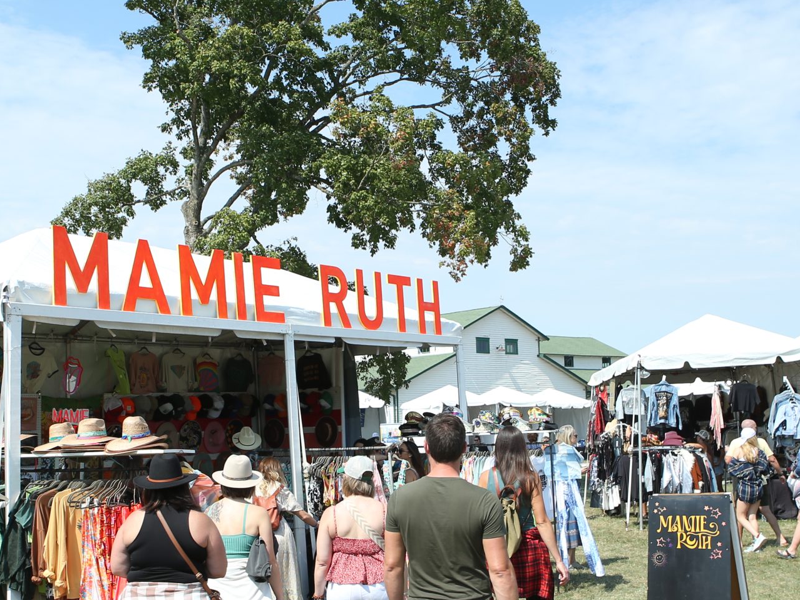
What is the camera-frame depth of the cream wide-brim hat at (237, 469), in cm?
541.4
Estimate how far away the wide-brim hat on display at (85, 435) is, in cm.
707.0
